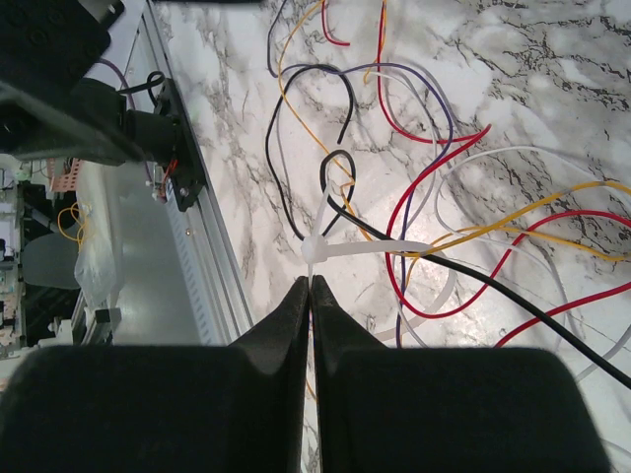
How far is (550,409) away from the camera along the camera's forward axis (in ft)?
0.099

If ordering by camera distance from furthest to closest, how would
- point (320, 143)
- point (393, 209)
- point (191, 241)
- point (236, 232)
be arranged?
point (191, 241) → point (236, 232) → point (320, 143) → point (393, 209)

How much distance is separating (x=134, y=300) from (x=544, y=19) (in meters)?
0.664

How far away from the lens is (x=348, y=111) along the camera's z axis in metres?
0.277

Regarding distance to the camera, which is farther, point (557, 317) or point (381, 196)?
point (381, 196)

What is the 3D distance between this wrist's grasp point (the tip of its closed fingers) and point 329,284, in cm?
14.6

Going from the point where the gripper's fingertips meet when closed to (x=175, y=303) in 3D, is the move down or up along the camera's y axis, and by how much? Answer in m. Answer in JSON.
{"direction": "down", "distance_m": 0.068}

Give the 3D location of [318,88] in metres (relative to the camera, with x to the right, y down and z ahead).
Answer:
(0.001, -0.120, 0.307)

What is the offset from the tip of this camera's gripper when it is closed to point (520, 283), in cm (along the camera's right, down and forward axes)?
(10.6, 0.4, 4.2)

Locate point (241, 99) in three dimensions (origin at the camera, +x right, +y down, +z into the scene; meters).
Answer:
(-0.079, -0.144, 0.398)

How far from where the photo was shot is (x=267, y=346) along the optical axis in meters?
0.082

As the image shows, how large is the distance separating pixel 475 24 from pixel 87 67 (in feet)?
0.638

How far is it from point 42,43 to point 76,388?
0.160m

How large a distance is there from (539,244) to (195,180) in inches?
14.88

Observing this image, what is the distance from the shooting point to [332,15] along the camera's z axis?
0.297m

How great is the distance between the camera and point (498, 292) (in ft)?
0.653

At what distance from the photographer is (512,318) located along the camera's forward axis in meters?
0.194

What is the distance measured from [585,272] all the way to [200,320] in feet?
1.297

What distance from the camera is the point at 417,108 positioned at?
9.37 inches

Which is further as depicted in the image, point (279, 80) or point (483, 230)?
point (279, 80)

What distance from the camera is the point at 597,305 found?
16.7 cm

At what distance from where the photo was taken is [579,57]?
17.4 cm

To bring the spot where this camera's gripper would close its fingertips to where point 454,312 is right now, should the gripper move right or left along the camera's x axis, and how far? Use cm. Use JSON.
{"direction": "right", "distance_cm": 8.3}

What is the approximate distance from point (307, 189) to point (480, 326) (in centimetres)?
17.0

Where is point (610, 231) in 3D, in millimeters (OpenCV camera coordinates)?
(126, -3, 164)

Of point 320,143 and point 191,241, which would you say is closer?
point 320,143

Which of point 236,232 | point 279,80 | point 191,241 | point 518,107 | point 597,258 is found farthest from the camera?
point 191,241
